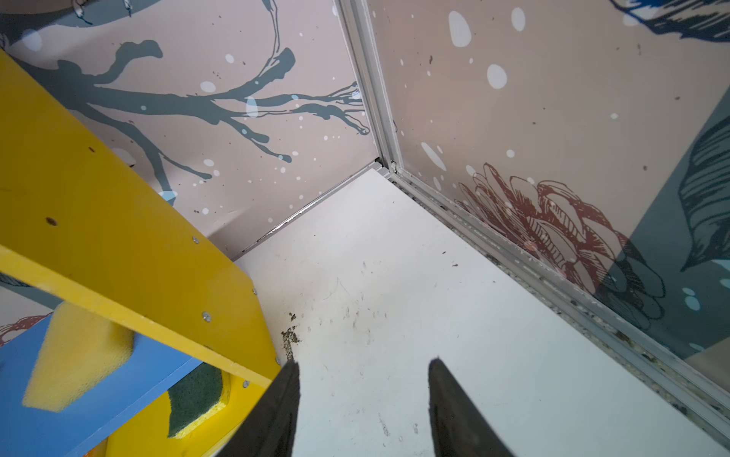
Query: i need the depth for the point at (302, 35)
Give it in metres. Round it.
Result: approximately 0.41 metres
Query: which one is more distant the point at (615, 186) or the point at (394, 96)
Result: the point at (394, 96)
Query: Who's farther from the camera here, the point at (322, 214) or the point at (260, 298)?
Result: the point at (322, 214)
